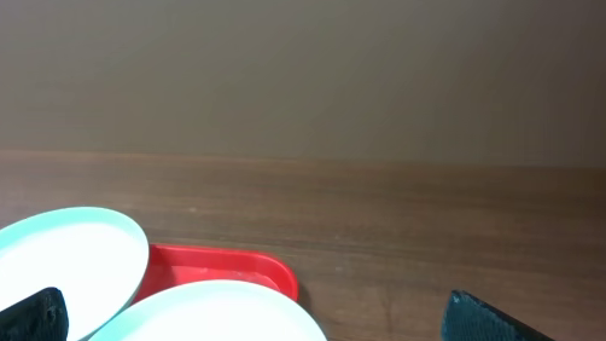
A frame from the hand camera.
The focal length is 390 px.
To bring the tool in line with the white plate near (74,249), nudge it left.
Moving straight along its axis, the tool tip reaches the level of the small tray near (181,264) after ten inches.
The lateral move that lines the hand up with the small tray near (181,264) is three inches to the left.
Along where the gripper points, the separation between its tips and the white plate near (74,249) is ten inches.
